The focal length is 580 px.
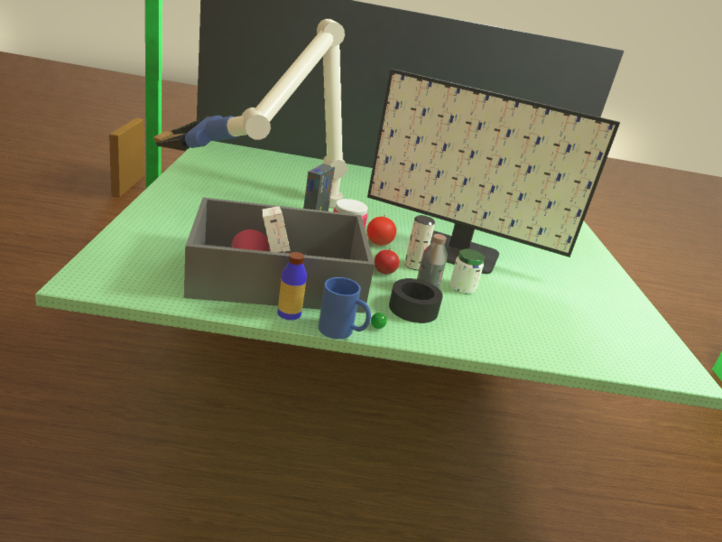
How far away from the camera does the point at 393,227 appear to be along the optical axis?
154.9cm

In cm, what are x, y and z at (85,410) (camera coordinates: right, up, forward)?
(-81.3, -41.1, 171.2)

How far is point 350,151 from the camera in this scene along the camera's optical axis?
84.77 inches

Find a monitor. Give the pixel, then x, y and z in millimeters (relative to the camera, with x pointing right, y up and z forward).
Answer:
(488,163), at (329, 275, 1494)

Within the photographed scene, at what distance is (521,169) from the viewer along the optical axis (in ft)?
4.82

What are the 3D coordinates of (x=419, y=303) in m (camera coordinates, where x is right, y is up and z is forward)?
(0.124, -0.068, 1.239)

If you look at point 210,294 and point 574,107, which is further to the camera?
point 574,107

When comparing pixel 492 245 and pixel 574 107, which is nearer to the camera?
pixel 492 245

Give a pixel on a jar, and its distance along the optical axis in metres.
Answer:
(467, 271), 1.379 metres

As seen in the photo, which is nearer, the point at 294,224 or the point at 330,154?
the point at 294,224

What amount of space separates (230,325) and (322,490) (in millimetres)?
689

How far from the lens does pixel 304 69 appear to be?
57.05 inches

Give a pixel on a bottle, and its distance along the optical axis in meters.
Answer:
(292,287), 1.151 meters

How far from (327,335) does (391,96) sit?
704mm

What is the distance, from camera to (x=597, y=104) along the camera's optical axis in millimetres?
2053

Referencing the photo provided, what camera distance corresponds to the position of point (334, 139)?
167.0 cm

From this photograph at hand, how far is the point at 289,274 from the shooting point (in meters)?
1.14

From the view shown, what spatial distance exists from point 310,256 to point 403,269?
14.15 inches

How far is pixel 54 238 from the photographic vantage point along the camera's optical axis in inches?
101.19

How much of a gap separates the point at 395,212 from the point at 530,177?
18.68 inches
